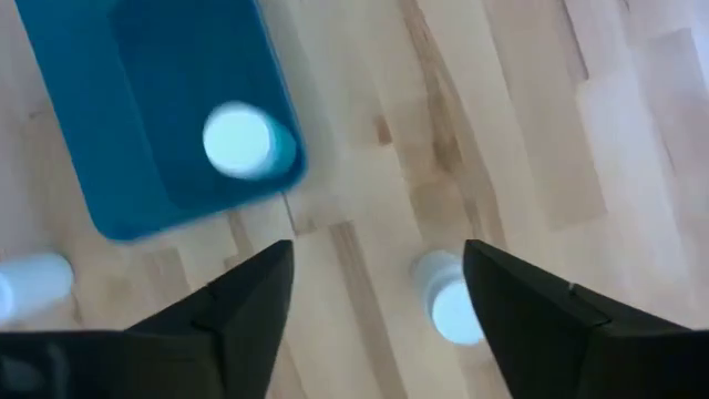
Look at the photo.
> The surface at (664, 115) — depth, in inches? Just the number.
9.9
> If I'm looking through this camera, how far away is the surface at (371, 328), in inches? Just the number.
10.5
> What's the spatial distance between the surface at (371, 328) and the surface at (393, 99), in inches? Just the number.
6.6
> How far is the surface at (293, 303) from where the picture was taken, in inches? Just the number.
10.5
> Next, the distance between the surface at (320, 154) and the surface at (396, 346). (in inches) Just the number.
6.0
